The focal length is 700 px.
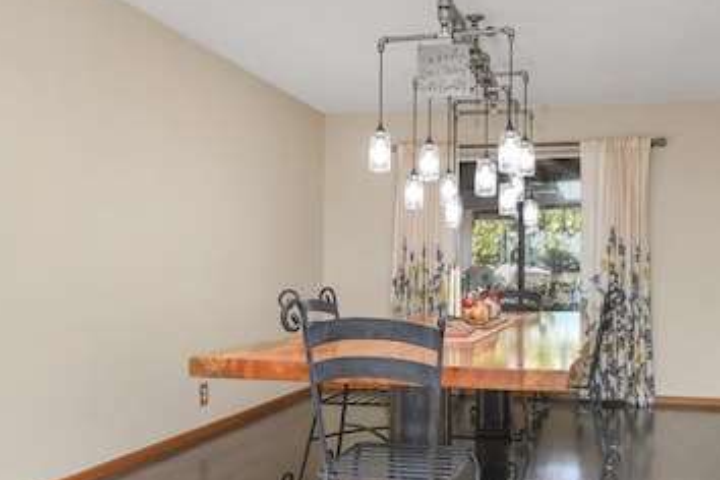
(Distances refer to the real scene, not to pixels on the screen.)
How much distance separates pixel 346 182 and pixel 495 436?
9.60 feet

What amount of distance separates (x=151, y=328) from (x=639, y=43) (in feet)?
11.0

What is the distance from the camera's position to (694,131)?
5.45 metres

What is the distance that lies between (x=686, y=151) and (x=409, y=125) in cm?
235

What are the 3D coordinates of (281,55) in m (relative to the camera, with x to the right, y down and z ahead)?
(-0.50, -1.21, 4.79)

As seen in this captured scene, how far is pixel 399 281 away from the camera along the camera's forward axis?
611 cm

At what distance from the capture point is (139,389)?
13.1 ft

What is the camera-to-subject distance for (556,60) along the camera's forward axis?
4551 mm

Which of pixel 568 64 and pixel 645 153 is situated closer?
pixel 568 64

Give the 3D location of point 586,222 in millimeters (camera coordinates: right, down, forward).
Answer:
(1889, -143, 5640)

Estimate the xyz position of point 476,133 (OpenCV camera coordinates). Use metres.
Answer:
(1.03, -0.92, 6.05)

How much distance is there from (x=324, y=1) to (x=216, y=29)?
869 millimetres

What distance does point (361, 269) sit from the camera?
6.37 metres

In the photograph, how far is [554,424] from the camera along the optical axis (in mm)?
4779

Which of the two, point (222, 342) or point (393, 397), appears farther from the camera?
point (222, 342)

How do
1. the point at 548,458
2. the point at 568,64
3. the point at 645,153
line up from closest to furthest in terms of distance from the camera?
1. the point at 548,458
2. the point at 568,64
3. the point at 645,153

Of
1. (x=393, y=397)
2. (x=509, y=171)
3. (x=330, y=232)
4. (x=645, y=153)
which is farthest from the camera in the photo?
(x=330, y=232)

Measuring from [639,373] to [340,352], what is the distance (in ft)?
12.2

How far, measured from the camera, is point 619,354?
543 centimetres

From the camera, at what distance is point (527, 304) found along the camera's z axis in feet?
17.1

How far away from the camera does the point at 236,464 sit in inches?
153

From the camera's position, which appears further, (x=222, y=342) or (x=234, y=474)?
(x=222, y=342)

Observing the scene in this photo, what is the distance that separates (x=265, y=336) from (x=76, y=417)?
1.94 meters
